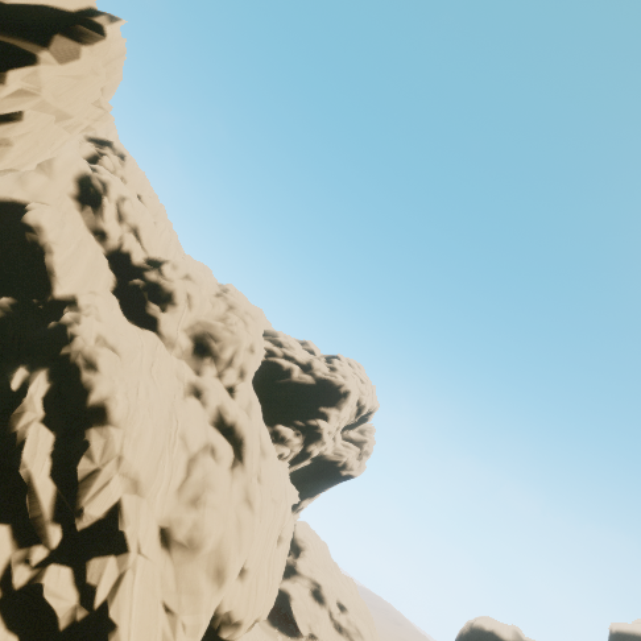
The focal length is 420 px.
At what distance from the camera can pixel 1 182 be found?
29574mm

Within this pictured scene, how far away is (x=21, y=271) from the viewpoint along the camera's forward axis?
2779cm

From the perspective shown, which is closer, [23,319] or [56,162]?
[23,319]

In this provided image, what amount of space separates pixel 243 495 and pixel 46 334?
569 inches

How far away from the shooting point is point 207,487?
24.9 m

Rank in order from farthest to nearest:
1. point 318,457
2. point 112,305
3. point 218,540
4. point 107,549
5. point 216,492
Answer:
point 318,457 > point 112,305 > point 216,492 > point 218,540 > point 107,549

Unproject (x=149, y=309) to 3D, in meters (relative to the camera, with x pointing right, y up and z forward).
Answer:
(-12.38, 0.72, 32.58)

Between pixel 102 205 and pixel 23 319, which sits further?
pixel 102 205

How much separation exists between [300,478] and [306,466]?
3.01 meters

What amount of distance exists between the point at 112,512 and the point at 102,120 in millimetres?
17240

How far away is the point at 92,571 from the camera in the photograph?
1883 cm

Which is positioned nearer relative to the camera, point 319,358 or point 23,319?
point 23,319

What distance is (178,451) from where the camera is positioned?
82.7ft

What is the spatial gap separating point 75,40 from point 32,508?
710 inches

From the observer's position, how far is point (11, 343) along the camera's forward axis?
24.1 metres

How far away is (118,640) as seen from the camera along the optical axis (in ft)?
57.3

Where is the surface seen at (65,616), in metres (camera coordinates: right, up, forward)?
(-10.08, -11.87, 17.42)

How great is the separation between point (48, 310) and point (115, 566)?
50.2 feet

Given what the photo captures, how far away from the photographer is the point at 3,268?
27.2m

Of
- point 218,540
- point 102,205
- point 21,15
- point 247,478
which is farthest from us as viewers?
point 102,205

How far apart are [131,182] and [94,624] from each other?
3959 centimetres

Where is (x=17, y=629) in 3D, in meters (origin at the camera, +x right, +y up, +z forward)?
(-11.32, -11.73, 16.64)

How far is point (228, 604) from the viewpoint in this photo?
24596mm
